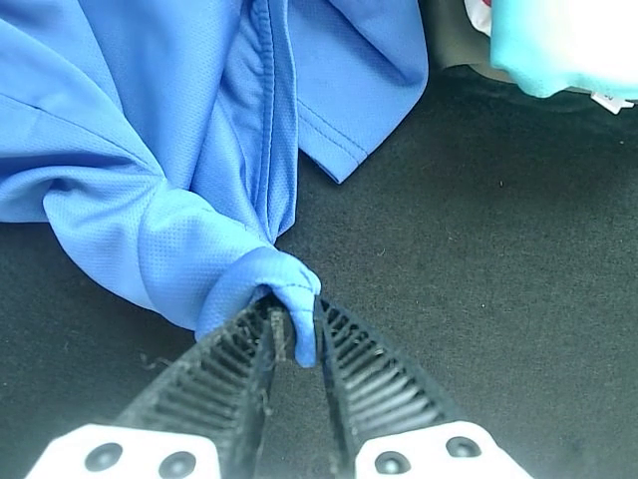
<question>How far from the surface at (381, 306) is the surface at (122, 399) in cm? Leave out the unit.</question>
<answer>13</answer>
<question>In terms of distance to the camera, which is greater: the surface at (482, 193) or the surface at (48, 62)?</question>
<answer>surface at (482, 193)</answer>
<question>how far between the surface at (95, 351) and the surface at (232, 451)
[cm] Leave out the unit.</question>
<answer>16</answer>
